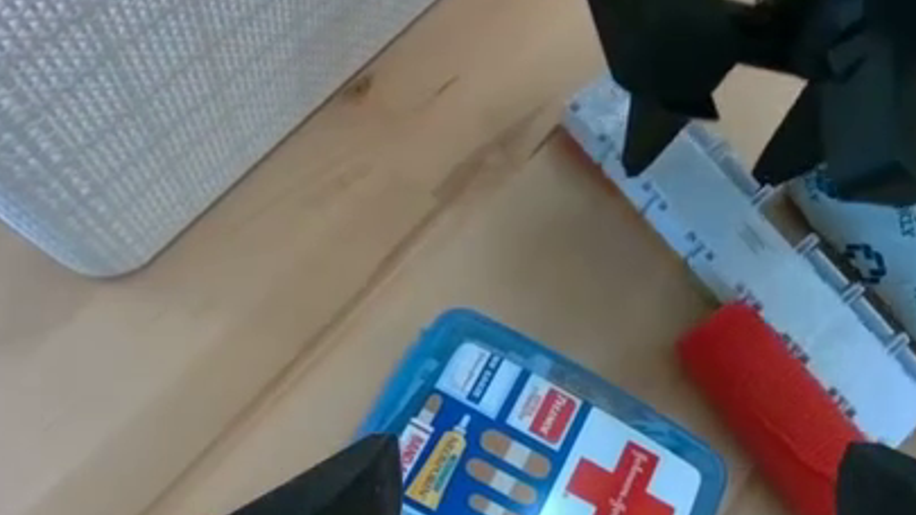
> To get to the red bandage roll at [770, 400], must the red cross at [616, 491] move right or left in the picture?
right
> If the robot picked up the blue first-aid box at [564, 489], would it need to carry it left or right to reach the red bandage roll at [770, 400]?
right
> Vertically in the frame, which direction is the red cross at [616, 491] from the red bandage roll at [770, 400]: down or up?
down
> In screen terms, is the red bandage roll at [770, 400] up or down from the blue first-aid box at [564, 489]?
up
